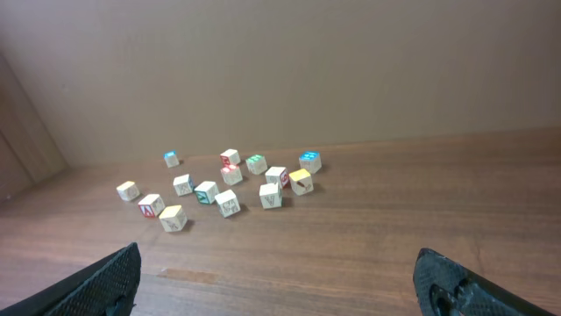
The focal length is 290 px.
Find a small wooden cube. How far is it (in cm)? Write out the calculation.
Pixel: (172, 216)
Opposite edges: (167, 207), (179, 230)
Span in pixels = sqrt((179 - 167)^2 + (230 - 207)^2) = 26 px
Real span: about 4.2 cm
Distance from the camera = focal length * real span / span in pixels = 290 * 4.2 / 26 = 46.8 cm
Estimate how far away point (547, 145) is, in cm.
44.0
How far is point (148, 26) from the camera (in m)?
0.629
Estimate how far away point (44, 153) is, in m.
0.900
